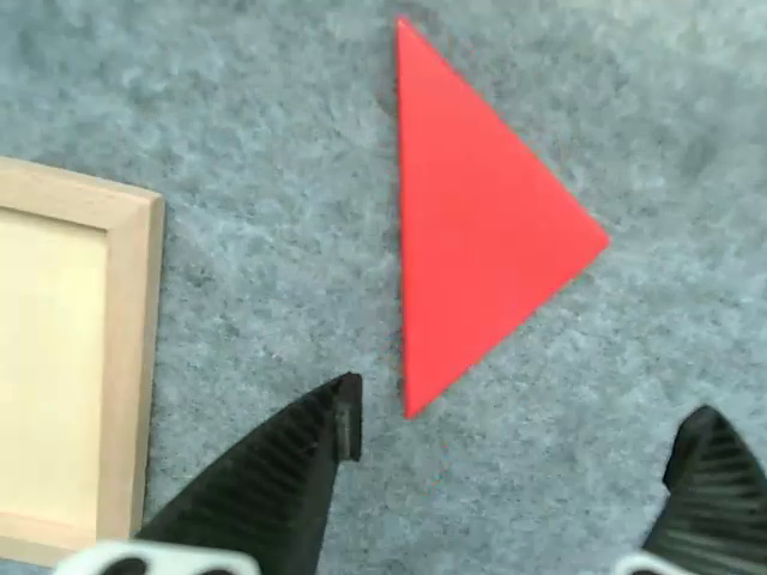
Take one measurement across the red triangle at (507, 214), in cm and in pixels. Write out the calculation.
Physical size ≈ 4.3 cm
Edge pixels: (401, 217), (586, 213)
Size in pixels = √((586 - 401)² + (217 - 213)²) = 185 px
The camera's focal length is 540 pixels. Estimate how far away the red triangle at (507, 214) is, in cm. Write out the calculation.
Distance from the camera = focal length · physical size / size in pixels = 540 · 4.3 / 185 = 12.6 cm
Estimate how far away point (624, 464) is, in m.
0.156
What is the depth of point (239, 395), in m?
0.149
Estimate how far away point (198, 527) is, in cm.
7.9
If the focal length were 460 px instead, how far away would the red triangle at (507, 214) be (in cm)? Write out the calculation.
Distance from the camera = focal length · physical size / size in pixels = 460 · 4.3 / 185 = 10.7 cm
